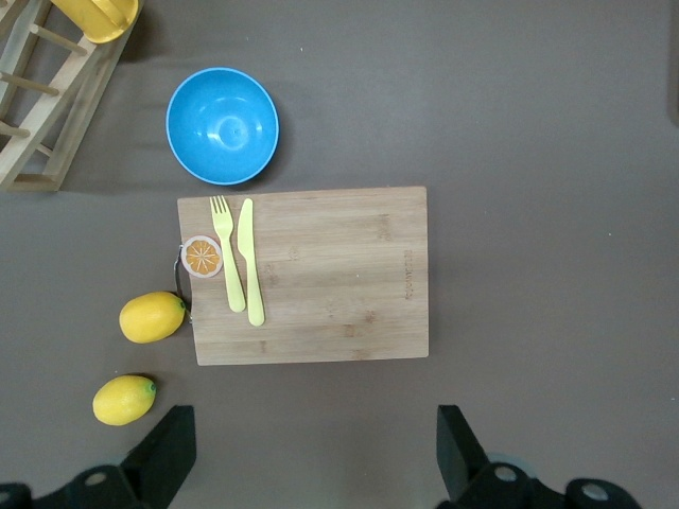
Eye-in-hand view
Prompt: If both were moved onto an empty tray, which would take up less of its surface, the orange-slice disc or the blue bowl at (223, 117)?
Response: the orange-slice disc

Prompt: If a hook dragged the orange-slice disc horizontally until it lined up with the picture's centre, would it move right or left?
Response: right

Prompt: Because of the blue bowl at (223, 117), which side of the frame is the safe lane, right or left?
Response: right

